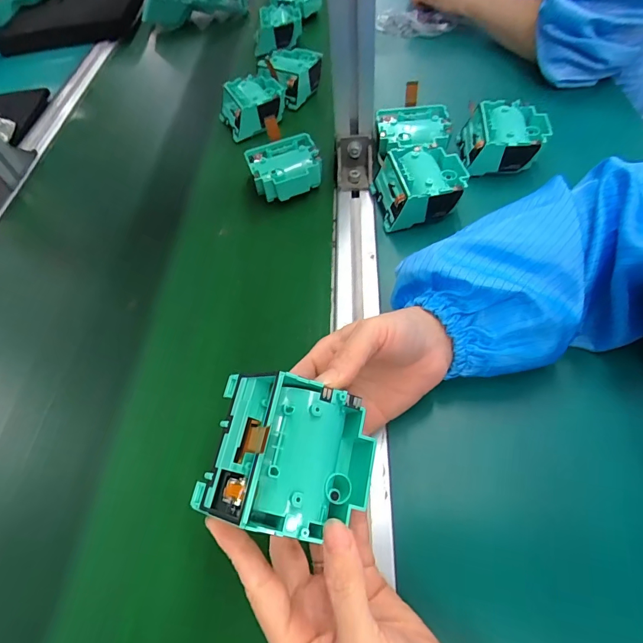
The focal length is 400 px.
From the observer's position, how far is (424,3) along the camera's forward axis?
609 mm

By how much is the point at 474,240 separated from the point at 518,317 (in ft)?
0.197

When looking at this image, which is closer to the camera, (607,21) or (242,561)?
(242,561)

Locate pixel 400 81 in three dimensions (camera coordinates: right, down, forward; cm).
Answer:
(11.8, -35.8, 60.4)

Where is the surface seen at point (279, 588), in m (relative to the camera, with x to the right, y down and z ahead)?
(-0.020, 0.127, 0.191)

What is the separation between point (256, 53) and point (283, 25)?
2.43 inches

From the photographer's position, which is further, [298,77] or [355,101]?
[298,77]

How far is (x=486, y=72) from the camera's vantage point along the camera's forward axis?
56.3cm

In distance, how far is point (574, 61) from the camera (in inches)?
18.62

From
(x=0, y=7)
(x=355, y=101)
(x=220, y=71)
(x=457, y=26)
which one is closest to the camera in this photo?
(x=355, y=101)

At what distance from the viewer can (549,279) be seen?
27.4 cm

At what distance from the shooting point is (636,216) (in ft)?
0.854

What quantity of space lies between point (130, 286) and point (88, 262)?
6.6cm

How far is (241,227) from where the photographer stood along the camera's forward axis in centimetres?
44.9

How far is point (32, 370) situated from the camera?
564 mm

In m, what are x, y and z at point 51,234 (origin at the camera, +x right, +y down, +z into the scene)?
(-0.373, -0.120, 0.548)

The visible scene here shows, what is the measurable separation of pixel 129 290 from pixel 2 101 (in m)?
0.355

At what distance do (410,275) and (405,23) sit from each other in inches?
21.32

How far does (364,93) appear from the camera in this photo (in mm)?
425

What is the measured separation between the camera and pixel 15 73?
773 mm

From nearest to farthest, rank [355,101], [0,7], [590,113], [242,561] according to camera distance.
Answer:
1. [242,561]
2. [355,101]
3. [590,113]
4. [0,7]

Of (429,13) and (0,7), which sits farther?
(0,7)

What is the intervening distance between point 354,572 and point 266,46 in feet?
2.376
